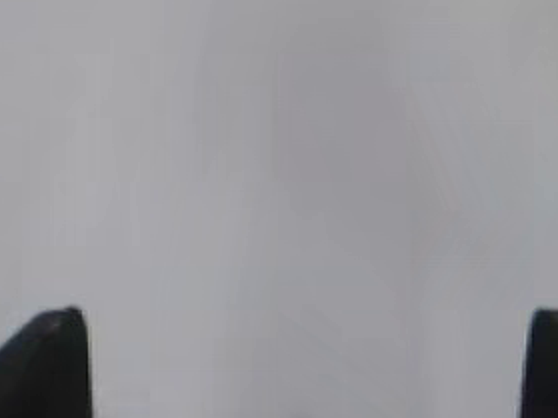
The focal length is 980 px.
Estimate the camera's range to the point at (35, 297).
approximately 0.343 m

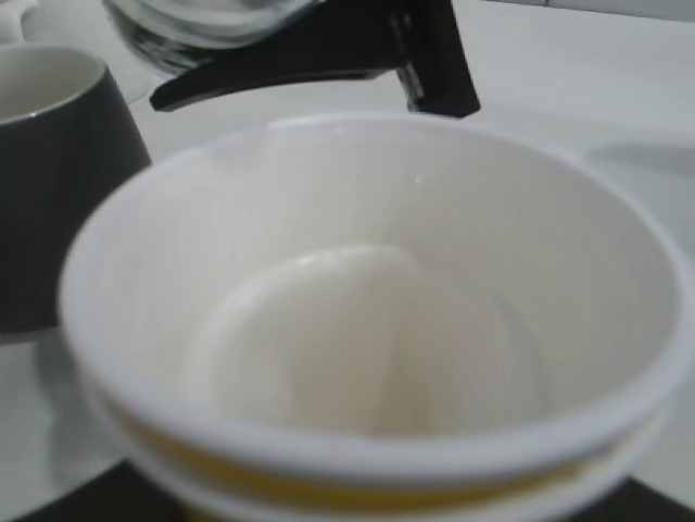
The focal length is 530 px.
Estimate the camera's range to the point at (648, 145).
approximately 0.298 m

